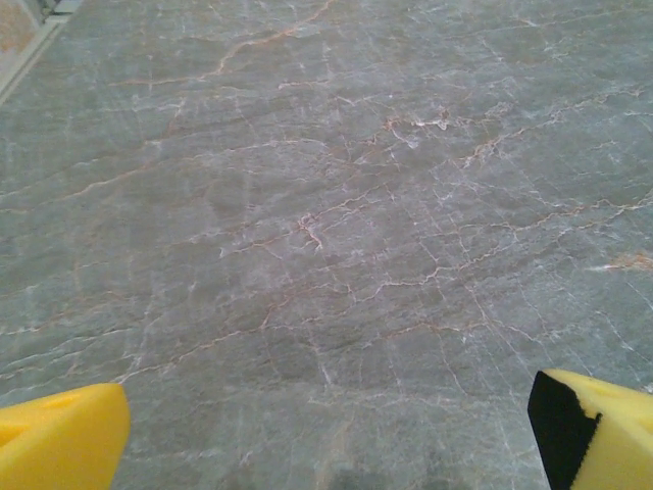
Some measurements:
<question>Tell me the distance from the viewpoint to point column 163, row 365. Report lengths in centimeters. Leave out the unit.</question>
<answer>17.0</answer>
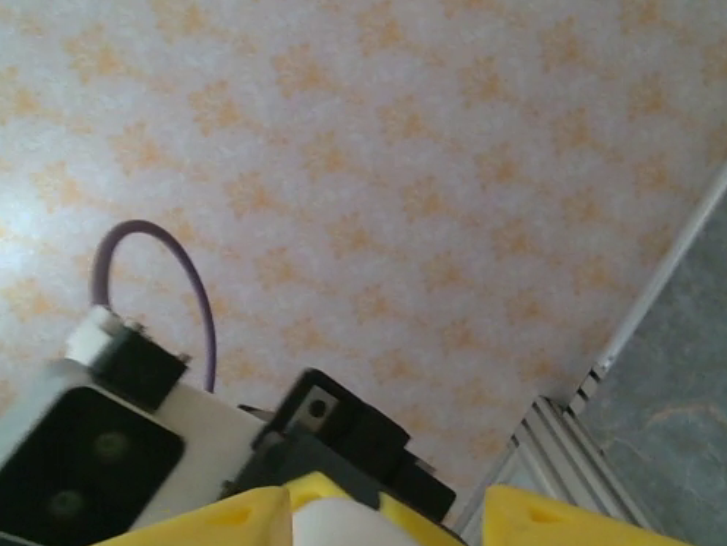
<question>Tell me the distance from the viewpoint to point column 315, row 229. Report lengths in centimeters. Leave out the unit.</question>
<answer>66.6</answer>
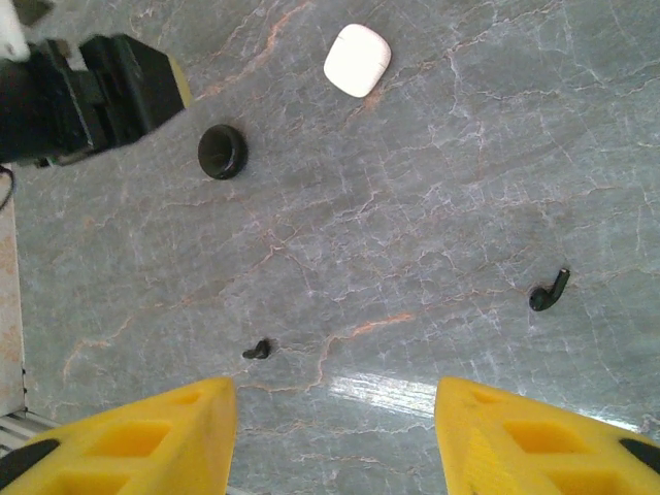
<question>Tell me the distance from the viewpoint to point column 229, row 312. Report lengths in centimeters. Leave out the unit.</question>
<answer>38.8</answer>
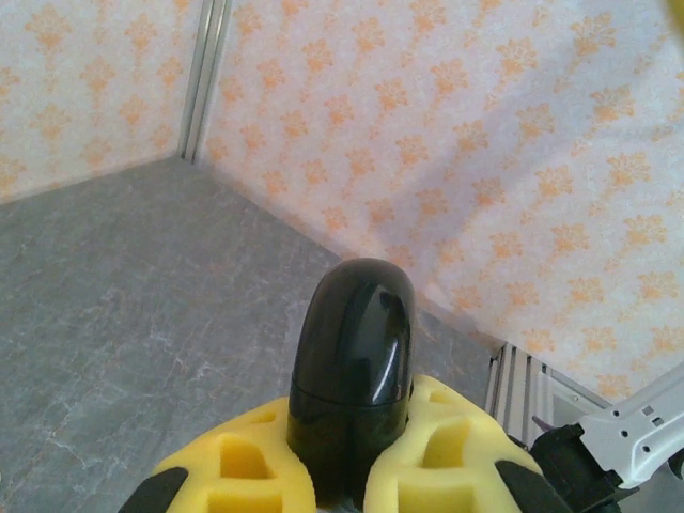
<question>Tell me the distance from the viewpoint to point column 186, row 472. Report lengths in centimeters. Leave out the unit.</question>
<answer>6.2</answer>
